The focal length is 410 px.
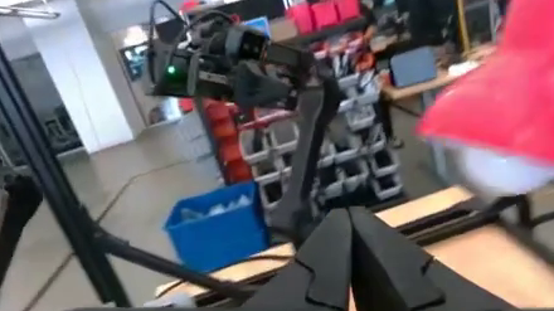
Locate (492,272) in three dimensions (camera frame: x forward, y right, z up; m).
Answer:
(0.647, 0.357, -0.194)

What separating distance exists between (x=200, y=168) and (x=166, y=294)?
2099 mm

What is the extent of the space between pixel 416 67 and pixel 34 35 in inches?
186.39

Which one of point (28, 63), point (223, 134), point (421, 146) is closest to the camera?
point (223, 134)

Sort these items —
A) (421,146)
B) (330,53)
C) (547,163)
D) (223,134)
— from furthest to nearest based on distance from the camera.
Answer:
(421,146) → (223,134) → (330,53) → (547,163)

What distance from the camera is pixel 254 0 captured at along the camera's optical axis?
4.10 meters

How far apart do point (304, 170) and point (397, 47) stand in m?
1.76

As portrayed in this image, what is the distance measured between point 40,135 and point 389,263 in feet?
2.34

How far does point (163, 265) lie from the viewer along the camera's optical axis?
73.5 cm

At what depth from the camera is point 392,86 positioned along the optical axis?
2358 mm

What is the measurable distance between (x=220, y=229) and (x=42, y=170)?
5.681ft

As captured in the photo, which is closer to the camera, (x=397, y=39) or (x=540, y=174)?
(x=540, y=174)

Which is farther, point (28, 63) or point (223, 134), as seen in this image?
point (28, 63)

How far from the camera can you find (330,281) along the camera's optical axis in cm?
6.5

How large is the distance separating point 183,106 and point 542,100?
275.4cm

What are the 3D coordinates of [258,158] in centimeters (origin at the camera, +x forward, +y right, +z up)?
(238.9, -10.1, -1.5)

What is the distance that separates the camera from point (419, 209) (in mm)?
887

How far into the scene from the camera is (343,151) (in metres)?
2.40

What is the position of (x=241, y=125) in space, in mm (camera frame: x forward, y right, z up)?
(2506, -213, 184)

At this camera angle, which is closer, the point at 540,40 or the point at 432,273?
the point at 432,273

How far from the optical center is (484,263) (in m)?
0.68

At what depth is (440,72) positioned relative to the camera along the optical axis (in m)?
2.36

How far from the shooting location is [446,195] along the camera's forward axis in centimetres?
90.8
